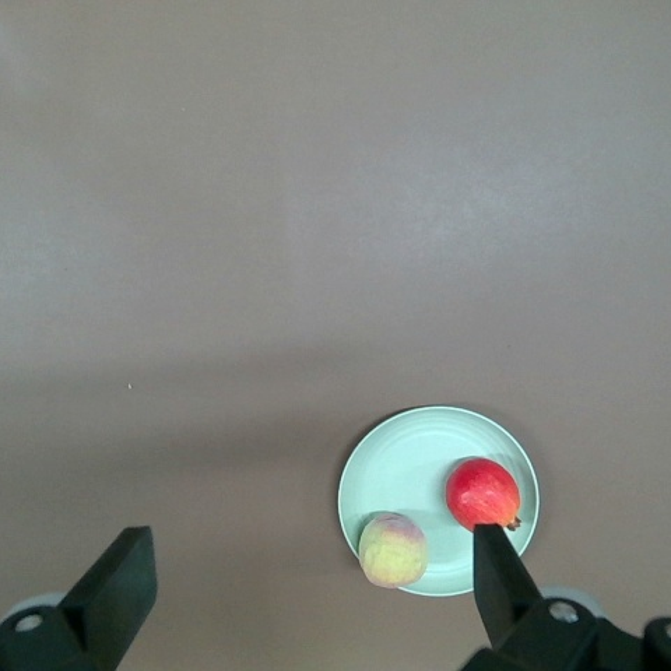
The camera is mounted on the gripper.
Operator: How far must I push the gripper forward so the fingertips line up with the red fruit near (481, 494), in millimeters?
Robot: 381 mm more.
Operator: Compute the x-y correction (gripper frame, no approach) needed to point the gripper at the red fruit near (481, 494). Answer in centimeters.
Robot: The gripper should go 15.1 cm to the right and 14.8 cm down.
